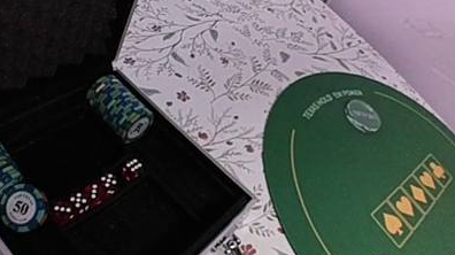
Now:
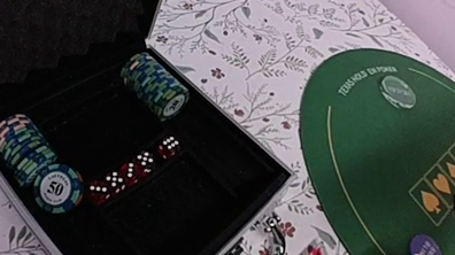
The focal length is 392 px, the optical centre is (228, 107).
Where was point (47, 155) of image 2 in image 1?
[13, 175]
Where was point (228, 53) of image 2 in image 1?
[194, 76]
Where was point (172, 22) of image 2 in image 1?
[140, 44]
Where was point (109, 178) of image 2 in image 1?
[73, 199]
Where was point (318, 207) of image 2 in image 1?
[280, 229]
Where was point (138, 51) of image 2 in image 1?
[104, 73]
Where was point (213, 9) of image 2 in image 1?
[181, 32]
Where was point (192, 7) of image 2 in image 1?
[160, 29]
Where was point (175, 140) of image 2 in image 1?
[138, 163]
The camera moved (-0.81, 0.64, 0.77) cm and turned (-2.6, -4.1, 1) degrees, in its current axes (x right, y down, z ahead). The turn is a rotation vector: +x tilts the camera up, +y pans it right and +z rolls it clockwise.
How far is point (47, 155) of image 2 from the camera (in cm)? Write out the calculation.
In image 1: (13, 175)
Lens distortion: too large to triangulate
Estimated depth ≈ 27.3 cm
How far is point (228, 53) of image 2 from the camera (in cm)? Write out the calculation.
In image 1: (194, 76)
Lens distortion: small
With the camera's turn undone = (194, 76) rotated by (2.6, 4.1, -1) degrees = (221, 59)
Shift in x = 221 - 228 = -7 px, too small to triangulate
Estimated depth ≈ 48.9 cm
